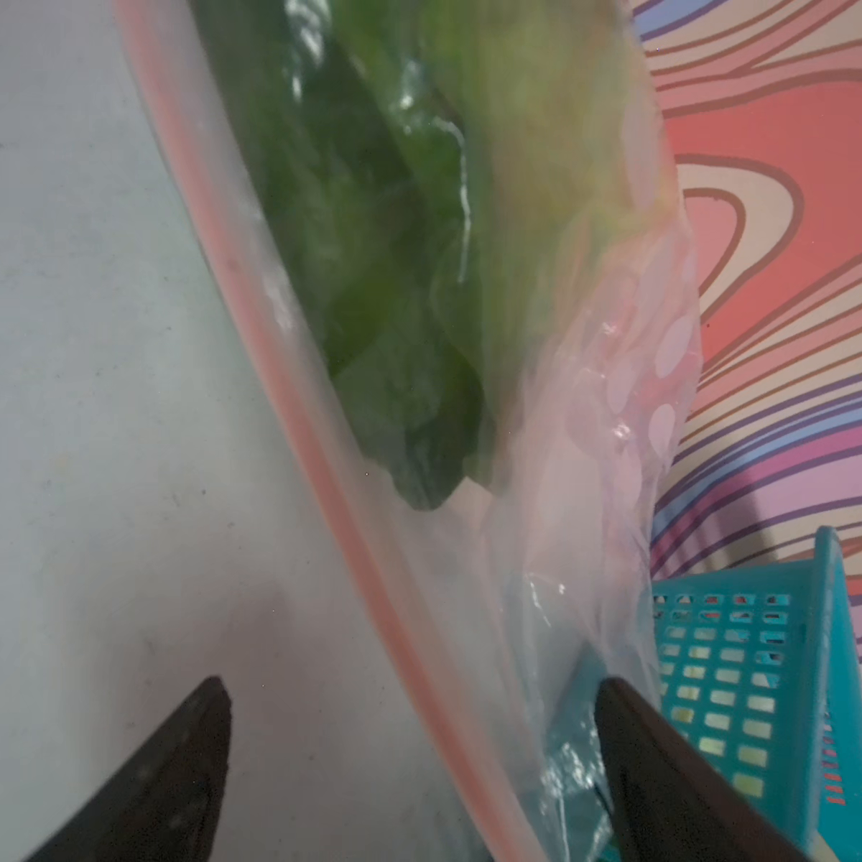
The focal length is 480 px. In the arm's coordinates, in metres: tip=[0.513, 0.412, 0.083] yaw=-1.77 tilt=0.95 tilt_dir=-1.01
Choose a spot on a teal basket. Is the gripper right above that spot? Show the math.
Teal basket: pixel (752, 630)
Spot straight below the gripper: (257, 638)
Offset right in the picture ≈ 0.180 m
Offset up in the picture ≈ -0.012 m
Picture right, in the arm's axes = (cos(yaw), sin(yaw)) = (cos(-1.77), sin(-1.77)) = (-0.198, -0.980)
Picture up, in the arm's axes = (-sin(yaw), cos(yaw)) = (0.980, -0.198)
Move = offset right * picture right + offset up * picture up = 0.180 * (-0.198, -0.980) + (-0.012) * (0.980, -0.198) = (-0.047, -0.174) m
Target = tip + move = (0.513, 0.412) + (-0.047, -0.174) = (0.466, 0.238) m
Distance to move = sqrt((-0.047)^2 + (-0.174)^2) = 0.180 m
Lined up (within 0.02 m)? 0.180 >= 0.02, so no
